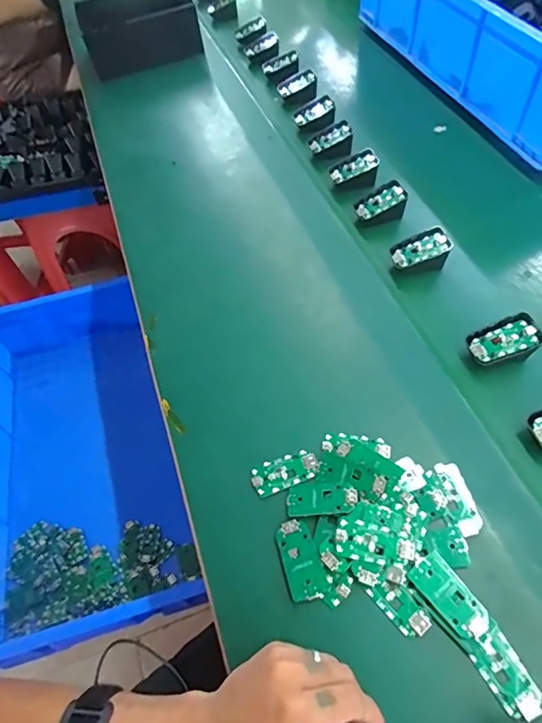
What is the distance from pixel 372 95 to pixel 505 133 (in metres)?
0.322

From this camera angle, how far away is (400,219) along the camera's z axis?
0.645 meters

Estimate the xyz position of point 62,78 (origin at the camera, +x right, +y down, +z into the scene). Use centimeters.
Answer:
(-64.6, -87.7, 141.5)

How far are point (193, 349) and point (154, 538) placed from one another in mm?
427

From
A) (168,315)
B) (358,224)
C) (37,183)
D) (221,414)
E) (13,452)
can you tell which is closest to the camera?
(221,414)

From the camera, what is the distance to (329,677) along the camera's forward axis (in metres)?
0.308

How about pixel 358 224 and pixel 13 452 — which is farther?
pixel 13 452

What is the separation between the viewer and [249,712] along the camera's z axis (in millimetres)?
301

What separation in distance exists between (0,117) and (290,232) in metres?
1.043

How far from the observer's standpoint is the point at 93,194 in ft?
3.706

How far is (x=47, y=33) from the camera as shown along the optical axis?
1298 millimetres

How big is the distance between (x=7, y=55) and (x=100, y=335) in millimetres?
974

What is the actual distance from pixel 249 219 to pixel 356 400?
29.2 centimetres

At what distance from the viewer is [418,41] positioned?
85.3cm

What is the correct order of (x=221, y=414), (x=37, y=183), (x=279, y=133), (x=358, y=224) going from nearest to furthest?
(x=221, y=414)
(x=358, y=224)
(x=279, y=133)
(x=37, y=183)

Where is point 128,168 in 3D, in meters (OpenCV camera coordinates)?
(-0.225, -0.305, 0.722)

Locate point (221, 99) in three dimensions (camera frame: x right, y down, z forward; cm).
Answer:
(-9.5, -50.1, 87.4)

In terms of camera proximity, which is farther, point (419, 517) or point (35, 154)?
point (35, 154)

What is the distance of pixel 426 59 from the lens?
844mm

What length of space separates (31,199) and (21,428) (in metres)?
0.531

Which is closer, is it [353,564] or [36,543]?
[353,564]

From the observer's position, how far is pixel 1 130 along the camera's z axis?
1.179 m

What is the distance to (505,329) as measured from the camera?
0.487 metres
